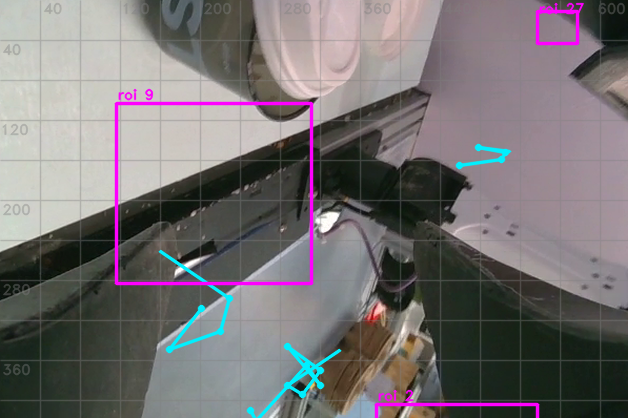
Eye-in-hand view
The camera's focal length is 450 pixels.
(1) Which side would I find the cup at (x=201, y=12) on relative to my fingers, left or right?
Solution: To grasp the cup at (x=201, y=12), the jaws have to slide left.
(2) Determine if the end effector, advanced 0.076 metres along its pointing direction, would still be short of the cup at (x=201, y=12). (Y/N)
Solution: Y
